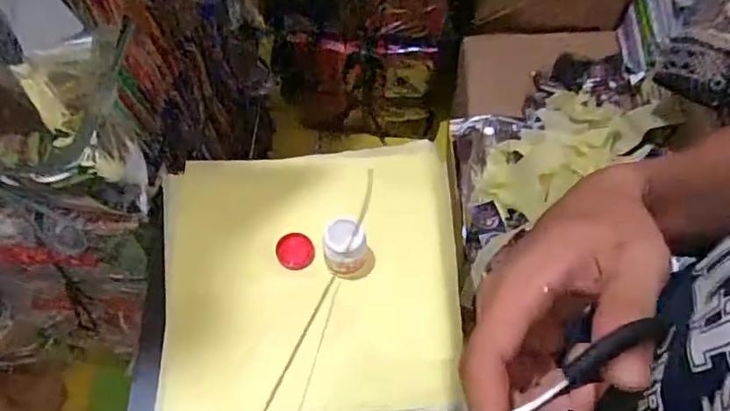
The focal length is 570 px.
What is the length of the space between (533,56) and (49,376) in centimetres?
146.9

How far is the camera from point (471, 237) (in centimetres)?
117.8

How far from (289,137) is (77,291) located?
807 mm

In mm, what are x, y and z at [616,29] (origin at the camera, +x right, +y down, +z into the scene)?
(656, -459, 1487)

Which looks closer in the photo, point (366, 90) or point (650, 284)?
point (650, 284)

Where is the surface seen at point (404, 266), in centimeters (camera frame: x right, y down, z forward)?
(5.8, 9.0, 84.5)

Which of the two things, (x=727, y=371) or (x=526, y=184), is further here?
(x=526, y=184)

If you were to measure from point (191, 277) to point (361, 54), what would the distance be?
2.839ft

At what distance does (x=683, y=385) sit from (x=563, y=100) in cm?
101.7

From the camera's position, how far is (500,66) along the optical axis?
1553mm

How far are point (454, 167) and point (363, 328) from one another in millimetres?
585

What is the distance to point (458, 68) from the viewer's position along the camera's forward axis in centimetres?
154.2

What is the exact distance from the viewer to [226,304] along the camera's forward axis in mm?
783

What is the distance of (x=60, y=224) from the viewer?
33.52 inches

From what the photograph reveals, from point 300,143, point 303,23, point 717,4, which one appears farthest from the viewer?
point 300,143

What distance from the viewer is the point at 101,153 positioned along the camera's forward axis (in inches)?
30.55

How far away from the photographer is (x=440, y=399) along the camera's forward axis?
713 mm

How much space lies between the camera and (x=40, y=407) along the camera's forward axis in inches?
53.10

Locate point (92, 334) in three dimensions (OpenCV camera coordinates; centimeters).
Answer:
(-57.4, 27.1, 120.1)

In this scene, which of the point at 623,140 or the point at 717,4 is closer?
the point at 717,4

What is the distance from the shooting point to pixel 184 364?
0.735m

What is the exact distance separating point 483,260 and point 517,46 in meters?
0.663

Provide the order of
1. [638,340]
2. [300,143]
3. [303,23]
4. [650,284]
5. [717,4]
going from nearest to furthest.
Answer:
1. [638,340]
2. [650,284]
3. [717,4]
4. [303,23]
5. [300,143]
